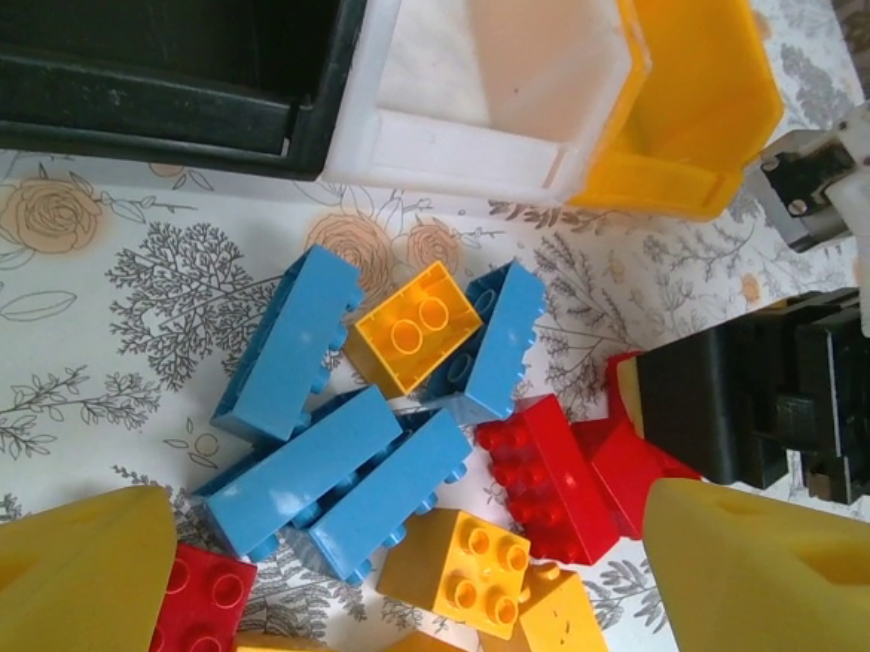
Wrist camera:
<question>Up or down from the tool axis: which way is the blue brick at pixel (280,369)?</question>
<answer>down</answer>
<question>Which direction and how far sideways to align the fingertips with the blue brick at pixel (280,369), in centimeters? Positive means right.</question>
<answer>-3.9</answer>
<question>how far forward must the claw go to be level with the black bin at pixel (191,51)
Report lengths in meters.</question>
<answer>0.173</answer>
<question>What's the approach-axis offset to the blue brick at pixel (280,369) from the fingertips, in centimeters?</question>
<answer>8.1</answer>
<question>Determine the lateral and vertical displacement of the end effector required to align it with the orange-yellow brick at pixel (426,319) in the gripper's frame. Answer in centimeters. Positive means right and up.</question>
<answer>0.8, -3.3</answer>
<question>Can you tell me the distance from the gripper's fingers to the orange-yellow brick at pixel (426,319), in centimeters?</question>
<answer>13.2</answer>
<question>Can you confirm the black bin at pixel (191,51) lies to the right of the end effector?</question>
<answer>No.</answer>
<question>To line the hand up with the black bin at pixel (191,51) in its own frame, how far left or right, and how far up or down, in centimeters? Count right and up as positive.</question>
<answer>-8.3, 6.0</answer>
